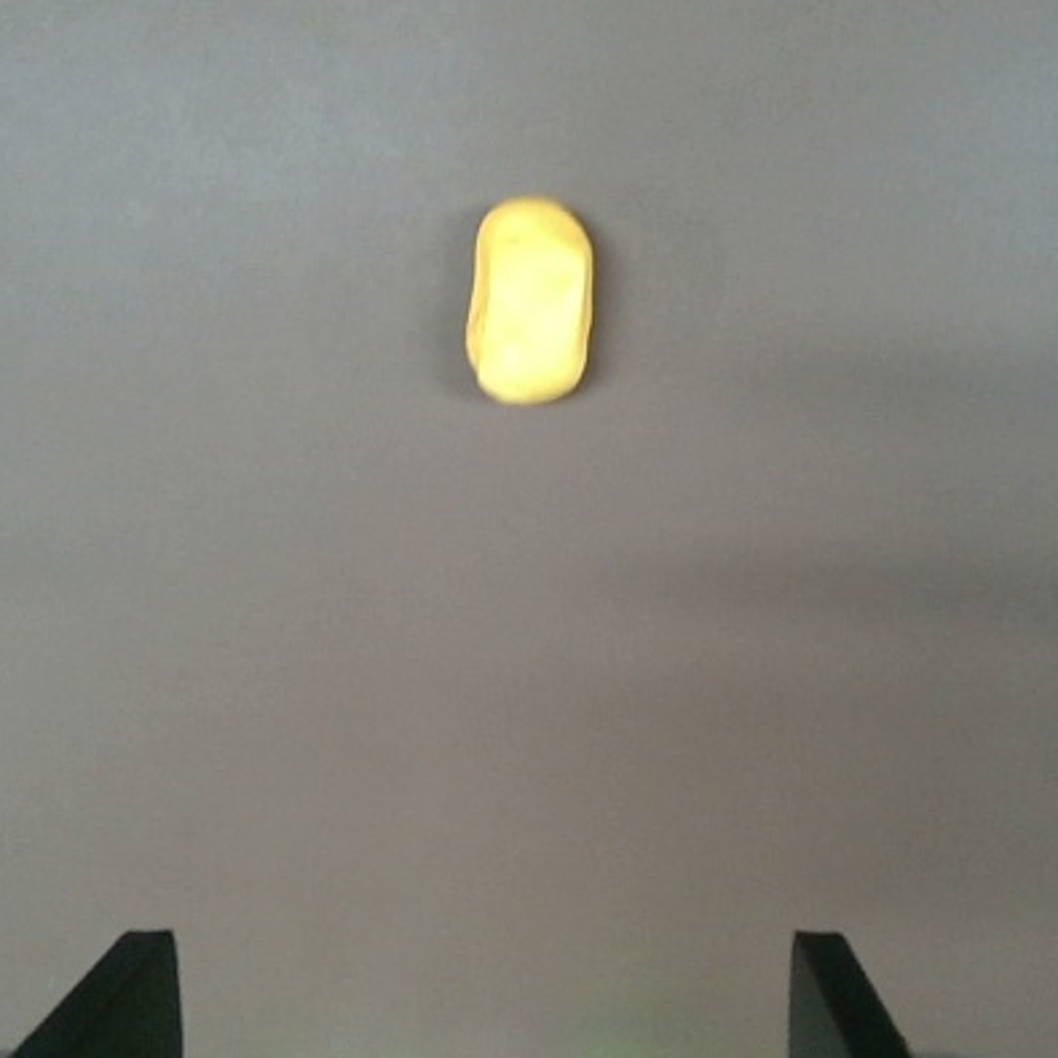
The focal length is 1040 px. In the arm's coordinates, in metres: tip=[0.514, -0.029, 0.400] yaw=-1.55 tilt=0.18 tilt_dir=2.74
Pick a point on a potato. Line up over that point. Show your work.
Potato: at (537, 301)
Spot straight below the gripper: (587, 538)
Gap right in the picture ~ -0.019 m
Gap up in the picture ~ 0.118 m
Picture right, in the arm's axes = (cos(yaw), sin(yaw)) = (cos(-1.55), sin(-1.55)) = (0.021, -1.000)
Picture up, in the arm's axes = (-sin(yaw), cos(yaw)) = (1.000, 0.021)
Move = gap right * picture right + gap up * picture up = -0.019 * (0.021, -1.000) + 0.118 * (1.000, 0.021) = (0.118, 0.021) m
Goal = tip + move = (0.514, -0.029) + (0.118, 0.021) = (0.632, -0.008) m
Distance to move = sqrt(0.118**2 + 0.021**2) = 0.120 m
Lined up before moving (within 0.02 m)? 0.120 >= 0.02, so no
